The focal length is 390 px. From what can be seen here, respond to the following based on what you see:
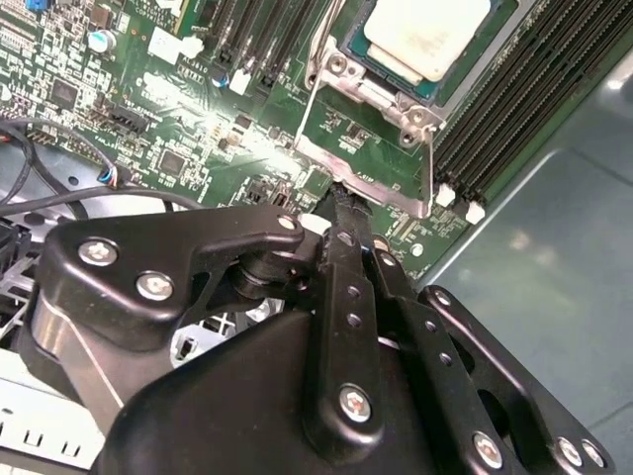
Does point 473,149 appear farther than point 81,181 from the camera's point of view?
No

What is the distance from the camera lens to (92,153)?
20.5 cm

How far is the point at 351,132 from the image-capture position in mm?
198

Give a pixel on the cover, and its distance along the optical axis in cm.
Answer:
(376, 96), 18.5 cm

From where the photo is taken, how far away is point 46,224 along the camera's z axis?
9.52 inches

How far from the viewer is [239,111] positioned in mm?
194

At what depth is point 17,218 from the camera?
0.233 metres

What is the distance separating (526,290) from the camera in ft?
0.578

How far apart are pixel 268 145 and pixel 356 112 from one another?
4.8 cm

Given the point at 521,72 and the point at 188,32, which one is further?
the point at 521,72

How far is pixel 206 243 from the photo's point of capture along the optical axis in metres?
0.087

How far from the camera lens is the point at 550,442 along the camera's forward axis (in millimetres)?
80

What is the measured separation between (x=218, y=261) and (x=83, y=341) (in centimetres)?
3.5

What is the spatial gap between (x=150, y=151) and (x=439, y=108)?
148 millimetres

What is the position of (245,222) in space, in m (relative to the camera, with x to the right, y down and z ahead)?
(-0.018, -0.004, 0.104)

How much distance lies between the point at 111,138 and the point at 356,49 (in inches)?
5.13

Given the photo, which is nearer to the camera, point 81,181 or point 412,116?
point 412,116

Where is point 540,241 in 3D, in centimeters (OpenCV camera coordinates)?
(10.4, 0.3, 18.0)
